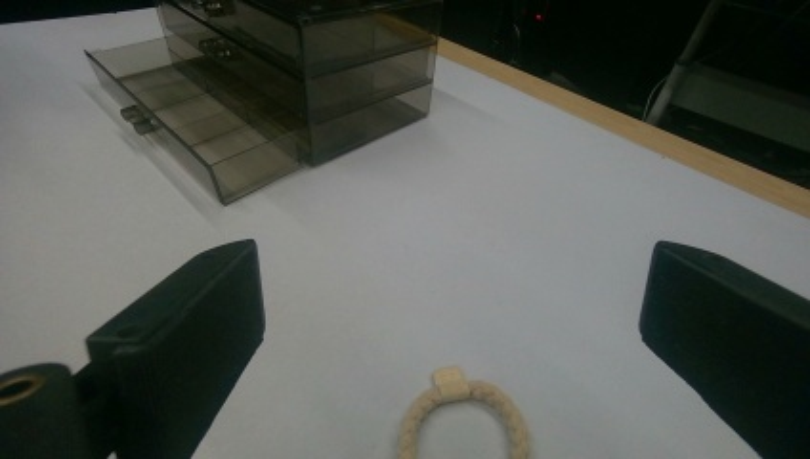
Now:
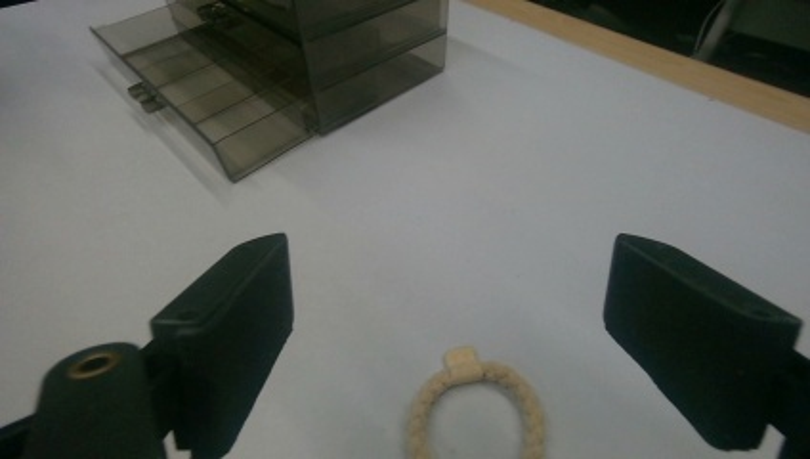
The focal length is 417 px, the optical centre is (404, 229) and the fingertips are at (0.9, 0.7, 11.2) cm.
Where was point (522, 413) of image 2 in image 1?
[508, 429]
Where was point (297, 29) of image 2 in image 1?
[301, 66]
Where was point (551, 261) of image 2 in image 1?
[532, 290]
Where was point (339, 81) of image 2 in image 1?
[333, 117]
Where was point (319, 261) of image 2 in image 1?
[307, 282]
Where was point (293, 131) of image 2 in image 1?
[284, 160]
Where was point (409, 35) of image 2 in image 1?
[398, 82]
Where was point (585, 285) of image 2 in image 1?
[566, 314]
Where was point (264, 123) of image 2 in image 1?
[257, 151]
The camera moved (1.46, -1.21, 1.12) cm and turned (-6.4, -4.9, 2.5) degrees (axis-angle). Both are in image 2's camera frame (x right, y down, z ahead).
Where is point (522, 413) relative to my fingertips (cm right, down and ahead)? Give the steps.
In image 1: (508, 429)
Lens distortion: small
Without the rotation = (508, 429) rotated by (6.4, 4.9, -2.5) degrees = (549, 373)
Disparity in y = 373 - 413 = -40 px
Pixels from centre = 373 - 229 = 144 px
Depth = (focal length * move down - pixels from centre * move ahead) / disparity = (417 * (-1.21) - 144 * 1.12) / (-40) = (-504.57 - 161.28) / (-40) = -665.85 / (-40) = 16.6 cm
Right of the camera = (x - centre x) * depth / focal length = (522 - 404) * 16.6 / 417 = 4.7 cm
Down from the camera = (y - centre y) * depth / focal length = (413 - 229) * 16.6 / 417 = 7.3 cm
From the fingertips = (right, down, depth) - fingertips = (4.7, 7.3, 16.6) - (0.9, 0.7, 11.2) = (3.8, 6.6, 5.4) cm
Between the fingers? no
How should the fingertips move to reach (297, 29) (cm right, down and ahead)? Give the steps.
In image 1: (301, 66)
Lens distortion: small
Without the rotation = (301, 66) rotated by (6.4, 4.9, -2.5) degrees = (326, 17)
Disparity in x = 326 - 297 = 29 px
Pixels from centre = 326 - 404 = -78 px
Depth = (focal length * move right - pixels from centre * move ahead) / disparity = (417 * 1.46 - (-78) * 1.12) / 29 = (608.82 - (-87.36)) / 29 = 696.18 / 29 = 24.0 cm
Right of the camera = (x - centre x) * depth / focal length = (297 - 404) * 24.0 / 417 = -6.2 cm
Down from the camera = (y - centre y) * depth / focal length = (29 - 229) * 24.0 / 417 = -11.5 cm
From the fingertips = (right, down, depth) - fingertips = (-6.2, -11.5, 24.0) - (0.9, 0.7, 11.2) = (-7.1, -12.2, 12.8) cm
Between the fingers? no
